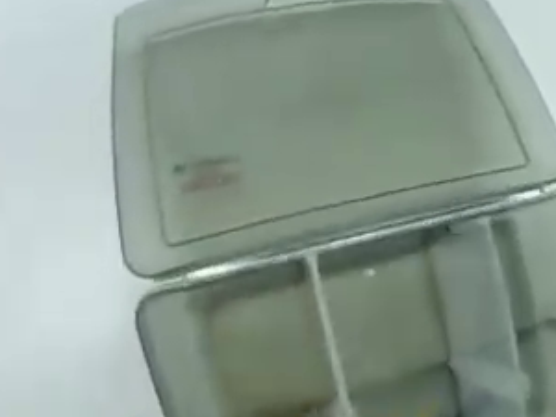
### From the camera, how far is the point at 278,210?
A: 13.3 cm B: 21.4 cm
A

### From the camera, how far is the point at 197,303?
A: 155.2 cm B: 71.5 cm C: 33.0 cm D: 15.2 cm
D

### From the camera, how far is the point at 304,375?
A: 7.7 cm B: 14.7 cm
B

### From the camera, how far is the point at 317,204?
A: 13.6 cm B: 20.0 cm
A

